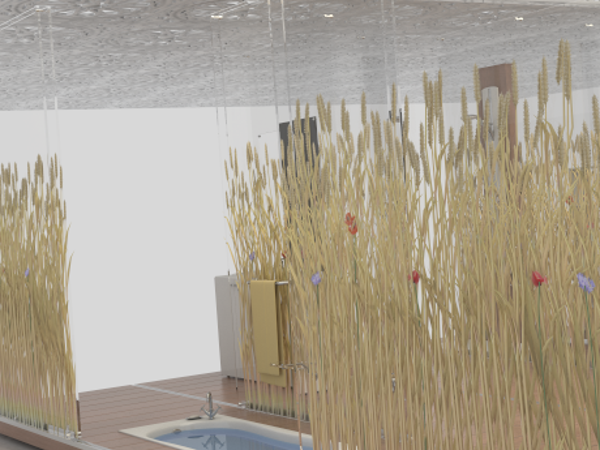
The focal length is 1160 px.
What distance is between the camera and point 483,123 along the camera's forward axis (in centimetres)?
376

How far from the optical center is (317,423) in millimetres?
4659

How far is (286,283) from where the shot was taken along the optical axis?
22.9ft

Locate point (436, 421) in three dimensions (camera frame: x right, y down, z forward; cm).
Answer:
(47, 68, 406)

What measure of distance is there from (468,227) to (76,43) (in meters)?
6.36

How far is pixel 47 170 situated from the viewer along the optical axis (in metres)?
6.84

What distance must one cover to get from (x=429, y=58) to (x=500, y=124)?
403 mm

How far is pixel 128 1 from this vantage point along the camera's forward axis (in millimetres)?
7937

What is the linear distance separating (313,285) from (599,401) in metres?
1.45

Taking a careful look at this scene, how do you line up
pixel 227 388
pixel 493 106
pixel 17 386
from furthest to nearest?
pixel 227 388 > pixel 17 386 > pixel 493 106

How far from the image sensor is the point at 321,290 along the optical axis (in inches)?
180

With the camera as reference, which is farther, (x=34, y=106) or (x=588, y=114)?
(x=34, y=106)

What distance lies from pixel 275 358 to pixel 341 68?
9.98ft

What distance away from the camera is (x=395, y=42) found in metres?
4.10

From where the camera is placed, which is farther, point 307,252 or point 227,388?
point 227,388

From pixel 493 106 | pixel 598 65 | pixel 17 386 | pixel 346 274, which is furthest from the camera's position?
pixel 17 386

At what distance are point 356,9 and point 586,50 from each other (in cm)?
110

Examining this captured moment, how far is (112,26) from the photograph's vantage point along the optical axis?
8.85 metres

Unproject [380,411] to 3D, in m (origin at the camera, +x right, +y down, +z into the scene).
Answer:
(0.29, 0.69, 4.31)

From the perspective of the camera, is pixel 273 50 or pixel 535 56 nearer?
pixel 535 56

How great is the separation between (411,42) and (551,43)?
64 centimetres

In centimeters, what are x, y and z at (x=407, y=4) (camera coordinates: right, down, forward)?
(37, -76, 403)

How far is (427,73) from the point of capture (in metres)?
3.97
